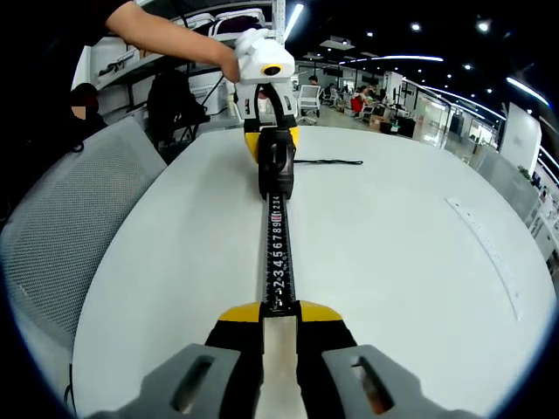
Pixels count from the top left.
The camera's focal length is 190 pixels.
Camera distance of the point at (368, 92)? A rough figure will do. Reply in plain English.
=> Roughly 3966 millimeters from the viewpoint.
The point at (346, 307) — depth? A rough figure will do. Reply in plain English.
=> The depth is 135 millimeters.
Relative to the camera, is the point at (347, 171) nearer than the point at (327, 204)?
=> Nope.
What's the straight distance from the point at (371, 97) over to the point at (347, 171)? A rough figure will do. Reply in plain English.
=> Estimated: 5546 millimeters.
How far are the point at (334, 73) and the point at (368, 92) from each other? A rough figure will do. Reply in plain English.
=> That's roughly 1369 millimeters.
the point at (334, 73) vs the point at (214, 292), which is further away
Reply in plain English.
=> The point at (334, 73), by depth.
